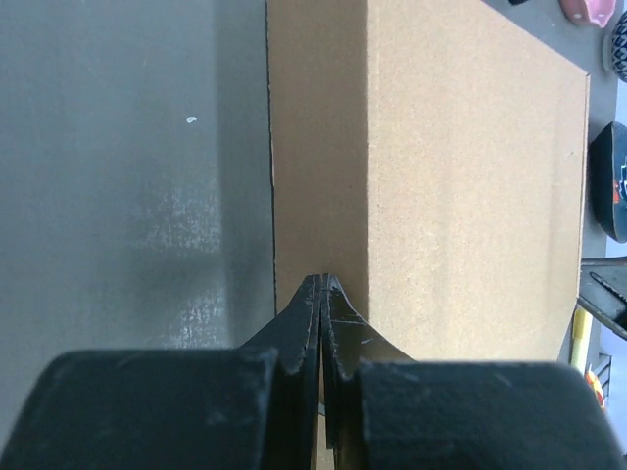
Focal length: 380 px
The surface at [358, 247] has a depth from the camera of 14 cm.
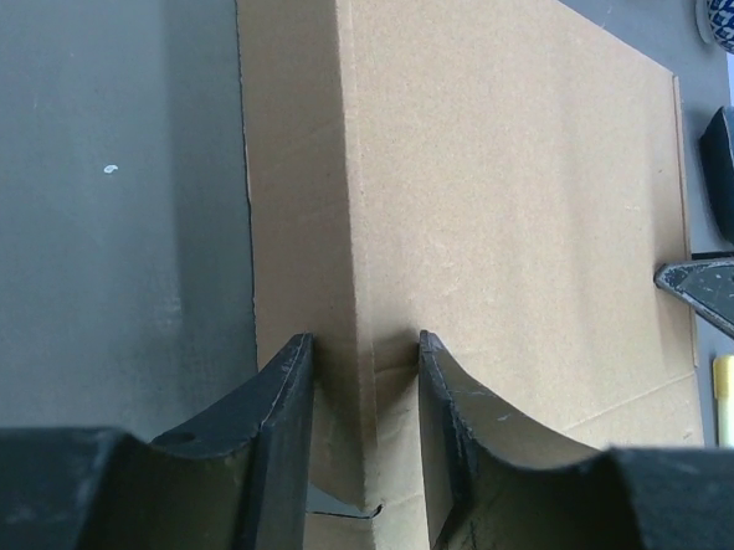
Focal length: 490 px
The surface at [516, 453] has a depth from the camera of 6 cm.
